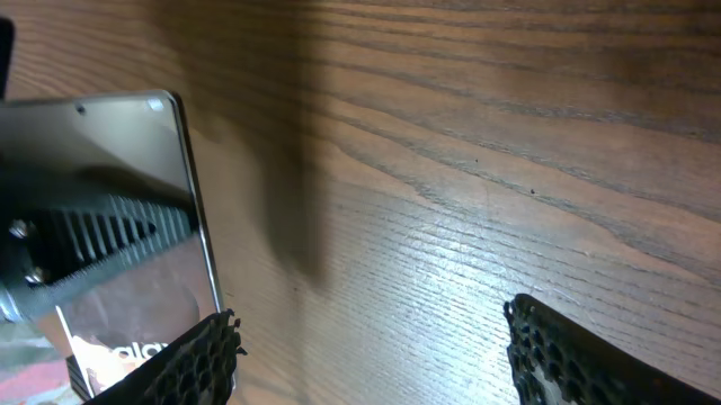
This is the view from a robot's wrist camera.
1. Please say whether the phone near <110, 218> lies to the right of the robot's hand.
no
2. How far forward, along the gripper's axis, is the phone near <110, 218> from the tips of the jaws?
about 61 millimetres
